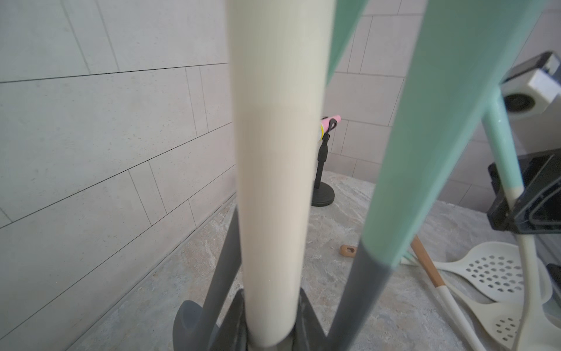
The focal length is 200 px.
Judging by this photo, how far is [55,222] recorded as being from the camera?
244 mm

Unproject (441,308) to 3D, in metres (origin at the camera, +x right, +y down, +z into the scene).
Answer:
(0.286, 0.220, 0.351)

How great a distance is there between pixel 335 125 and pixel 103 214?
490mm

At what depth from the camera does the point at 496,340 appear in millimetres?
309

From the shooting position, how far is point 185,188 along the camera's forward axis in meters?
0.431

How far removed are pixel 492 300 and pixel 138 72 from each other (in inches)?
27.75

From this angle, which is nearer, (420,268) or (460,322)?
(460,322)

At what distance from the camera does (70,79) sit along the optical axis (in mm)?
233

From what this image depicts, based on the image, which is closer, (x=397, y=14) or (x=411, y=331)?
(x=411, y=331)

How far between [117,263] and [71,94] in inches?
10.11

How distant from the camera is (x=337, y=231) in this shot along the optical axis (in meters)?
0.481

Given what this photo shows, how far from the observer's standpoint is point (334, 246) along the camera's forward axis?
0.443 meters

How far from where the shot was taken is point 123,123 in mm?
294

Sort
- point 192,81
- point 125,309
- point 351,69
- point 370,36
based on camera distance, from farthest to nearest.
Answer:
point 351,69, point 370,36, point 192,81, point 125,309

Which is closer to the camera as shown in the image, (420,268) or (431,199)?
(431,199)

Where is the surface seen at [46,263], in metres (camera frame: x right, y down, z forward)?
(-0.311, 0.109, 0.242)

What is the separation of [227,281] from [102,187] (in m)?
0.308

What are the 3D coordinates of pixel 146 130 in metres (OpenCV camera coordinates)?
(-0.227, -0.072, 0.328)

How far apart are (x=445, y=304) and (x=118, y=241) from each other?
58.3cm

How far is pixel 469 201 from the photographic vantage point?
624mm

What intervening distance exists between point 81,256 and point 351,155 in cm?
74.0

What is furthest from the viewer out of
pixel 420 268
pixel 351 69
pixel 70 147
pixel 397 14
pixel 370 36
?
pixel 351 69

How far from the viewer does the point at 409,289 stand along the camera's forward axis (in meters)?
0.373
